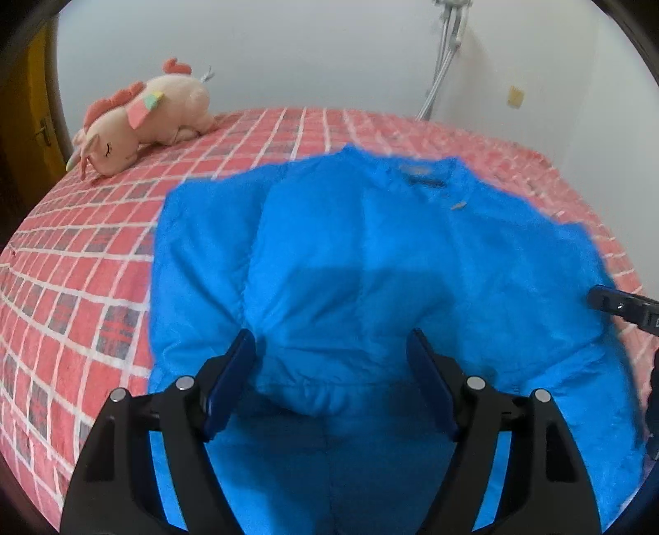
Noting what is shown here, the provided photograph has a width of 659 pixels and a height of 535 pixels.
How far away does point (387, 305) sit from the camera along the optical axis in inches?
4.99

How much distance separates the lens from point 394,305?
0.127 metres

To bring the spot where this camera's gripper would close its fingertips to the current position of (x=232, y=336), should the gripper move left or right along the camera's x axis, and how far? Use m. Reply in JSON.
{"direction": "left", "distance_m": 0.049}

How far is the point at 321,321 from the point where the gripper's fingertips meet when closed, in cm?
1.4

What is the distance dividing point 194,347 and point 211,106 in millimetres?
1058

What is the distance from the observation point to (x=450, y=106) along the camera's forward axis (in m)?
0.800

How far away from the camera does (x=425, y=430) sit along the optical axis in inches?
3.91

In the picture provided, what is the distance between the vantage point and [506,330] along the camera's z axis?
0.415ft

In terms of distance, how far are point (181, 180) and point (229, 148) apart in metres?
0.104

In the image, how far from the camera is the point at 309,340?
117 millimetres

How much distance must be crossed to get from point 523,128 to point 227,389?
140.6cm

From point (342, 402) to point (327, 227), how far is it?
96 millimetres

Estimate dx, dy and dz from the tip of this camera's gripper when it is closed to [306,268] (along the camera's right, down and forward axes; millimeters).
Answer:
(-13, -36, 1)

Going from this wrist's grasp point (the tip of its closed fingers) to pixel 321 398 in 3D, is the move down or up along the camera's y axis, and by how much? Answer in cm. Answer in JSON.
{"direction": "down", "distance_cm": 2.3}

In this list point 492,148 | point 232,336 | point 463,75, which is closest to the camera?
point 232,336

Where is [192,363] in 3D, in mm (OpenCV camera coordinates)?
(-68, 45, 104)

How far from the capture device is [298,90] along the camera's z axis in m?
0.770

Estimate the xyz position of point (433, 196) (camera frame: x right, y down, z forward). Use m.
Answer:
(0.111, -0.080, 0.250)

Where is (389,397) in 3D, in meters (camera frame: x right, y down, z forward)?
(0.028, 0.060, 0.106)

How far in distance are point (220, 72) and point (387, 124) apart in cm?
73.9

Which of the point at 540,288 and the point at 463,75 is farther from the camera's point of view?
the point at 463,75

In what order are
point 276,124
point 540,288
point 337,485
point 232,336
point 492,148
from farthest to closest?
1. point 492,148
2. point 276,124
3. point 540,288
4. point 232,336
5. point 337,485

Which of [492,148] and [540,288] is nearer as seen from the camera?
[540,288]

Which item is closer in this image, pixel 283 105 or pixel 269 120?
pixel 269 120

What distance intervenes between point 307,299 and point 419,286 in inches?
2.42

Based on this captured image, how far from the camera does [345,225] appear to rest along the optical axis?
151 millimetres

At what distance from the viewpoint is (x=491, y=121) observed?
81.2 centimetres
